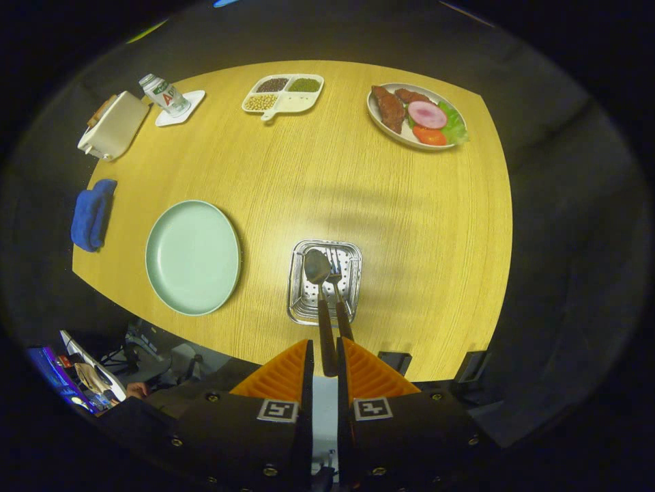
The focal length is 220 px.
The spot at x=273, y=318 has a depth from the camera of thirty-two centimetres.
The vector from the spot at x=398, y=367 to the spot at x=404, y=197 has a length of thirty-one centimetres.
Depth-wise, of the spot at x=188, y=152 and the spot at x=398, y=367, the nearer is the spot at x=398, y=367.
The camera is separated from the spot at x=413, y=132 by thirty-three centimetres.
